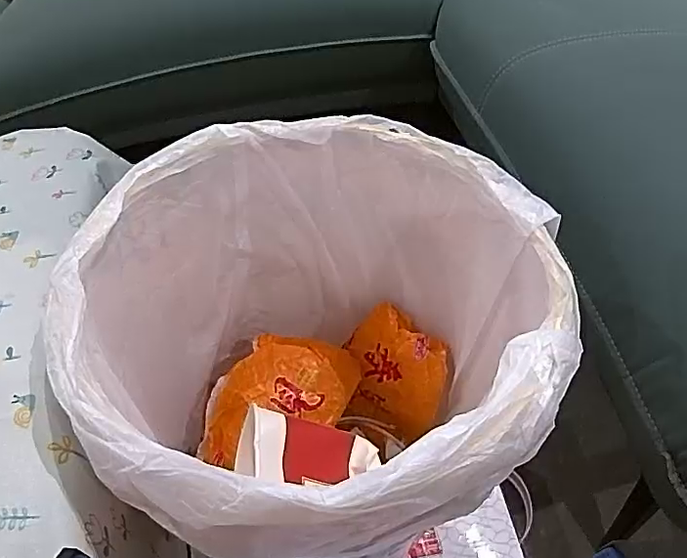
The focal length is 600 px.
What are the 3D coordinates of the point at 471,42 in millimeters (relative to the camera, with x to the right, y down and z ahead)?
(160, -308, 726)

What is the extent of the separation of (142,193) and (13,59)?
23.93 inches

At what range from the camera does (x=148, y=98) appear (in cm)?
80.8

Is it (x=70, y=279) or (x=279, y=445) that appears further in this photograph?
(x=279, y=445)

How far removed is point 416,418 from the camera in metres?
0.42

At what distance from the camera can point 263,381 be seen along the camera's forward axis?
1.324ft

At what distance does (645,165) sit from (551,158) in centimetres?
9.6

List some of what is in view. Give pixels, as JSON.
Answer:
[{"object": "white plastic bag", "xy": [109, 326]}]

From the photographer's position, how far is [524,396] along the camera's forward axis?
0.24 m

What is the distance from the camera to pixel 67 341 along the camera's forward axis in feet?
0.80

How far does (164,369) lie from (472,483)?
238 millimetres

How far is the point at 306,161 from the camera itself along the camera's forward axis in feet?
1.25

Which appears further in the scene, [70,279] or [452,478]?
[70,279]

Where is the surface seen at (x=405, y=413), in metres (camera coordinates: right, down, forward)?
(0.044, 0.096, 0.427)

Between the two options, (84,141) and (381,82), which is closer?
(84,141)

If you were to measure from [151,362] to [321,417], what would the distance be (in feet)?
0.39

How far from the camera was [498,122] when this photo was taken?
0.65 metres

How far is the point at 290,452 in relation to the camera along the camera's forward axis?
0.34m
